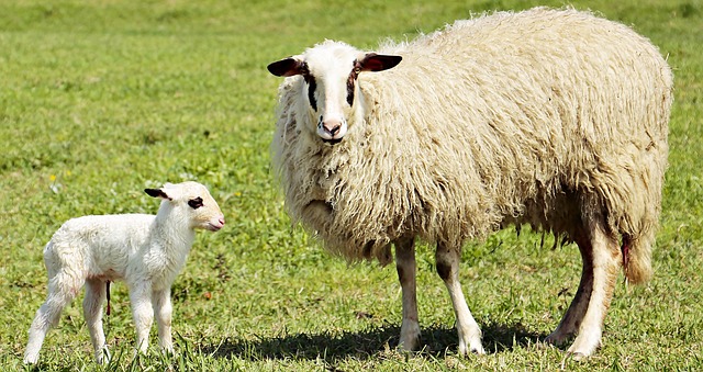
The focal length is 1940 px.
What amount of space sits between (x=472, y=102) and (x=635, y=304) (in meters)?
2.34

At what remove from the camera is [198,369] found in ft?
28.8

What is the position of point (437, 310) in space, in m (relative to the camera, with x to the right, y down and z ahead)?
(0.60, 0.86, 13.46)

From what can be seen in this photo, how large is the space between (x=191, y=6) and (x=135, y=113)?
26917mm

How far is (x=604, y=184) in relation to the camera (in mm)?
11945

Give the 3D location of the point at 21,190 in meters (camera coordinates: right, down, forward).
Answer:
(-3.22, 0.04, 18.95)

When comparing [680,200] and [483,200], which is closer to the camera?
[483,200]

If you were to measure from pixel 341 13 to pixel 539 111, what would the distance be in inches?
1481

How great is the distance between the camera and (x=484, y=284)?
48.3 ft

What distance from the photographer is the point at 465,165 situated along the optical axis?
37.2ft

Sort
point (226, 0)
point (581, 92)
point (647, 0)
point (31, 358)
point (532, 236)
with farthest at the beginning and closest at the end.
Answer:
point (226, 0), point (647, 0), point (532, 236), point (581, 92), point (31, 358)

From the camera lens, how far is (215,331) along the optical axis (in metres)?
12.6

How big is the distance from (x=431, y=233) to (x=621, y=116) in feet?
5.37

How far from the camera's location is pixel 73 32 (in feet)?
152

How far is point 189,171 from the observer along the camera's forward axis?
19.1m

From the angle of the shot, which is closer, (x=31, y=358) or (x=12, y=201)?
(x=31, y=358)

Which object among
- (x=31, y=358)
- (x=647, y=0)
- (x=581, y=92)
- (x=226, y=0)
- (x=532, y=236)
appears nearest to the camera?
(x=31, y=358)

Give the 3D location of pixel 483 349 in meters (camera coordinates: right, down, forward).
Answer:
(0.78, 0.96, 11.41)

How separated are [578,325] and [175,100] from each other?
16332mm

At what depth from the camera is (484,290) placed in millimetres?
14422

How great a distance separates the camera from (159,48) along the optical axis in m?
37.3

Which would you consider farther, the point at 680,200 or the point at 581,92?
the point at 680,200

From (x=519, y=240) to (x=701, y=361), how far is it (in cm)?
686
